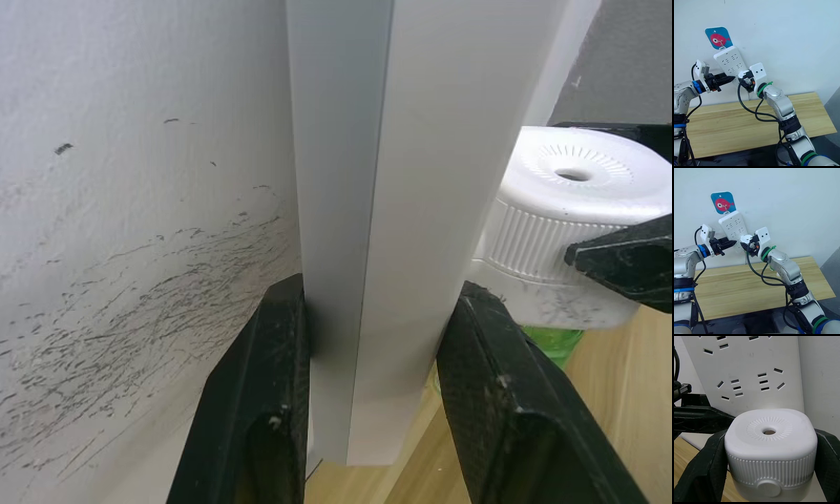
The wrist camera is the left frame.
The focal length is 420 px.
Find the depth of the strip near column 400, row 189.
0.059 meters

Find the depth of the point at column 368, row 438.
0.107 meters

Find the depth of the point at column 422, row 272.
0.067 meters

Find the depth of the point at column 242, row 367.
0.064 meters

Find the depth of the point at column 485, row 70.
0.052 meters

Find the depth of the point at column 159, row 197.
0.102 meters

